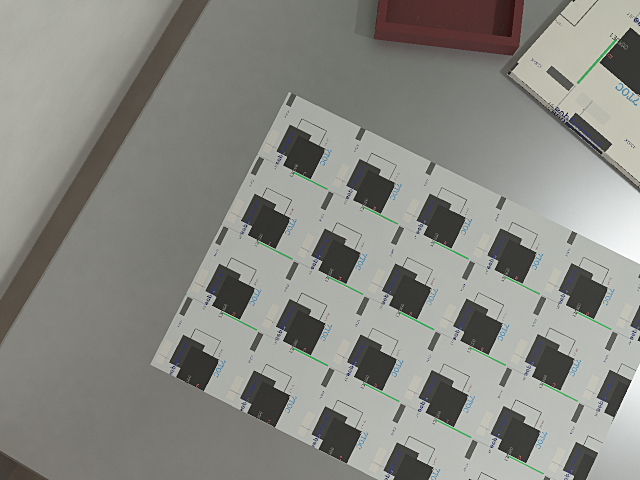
the depth at the spot at pixel [437, 325]? Round it.
Answer:
around 60 centimetres
the depth at the spot at pixel [86, 304]? Round it.
Answer:
around 61 centimetres
the depth at the spot at pixel [638, 103]? Round it.
Answer:
around 61 centimetres
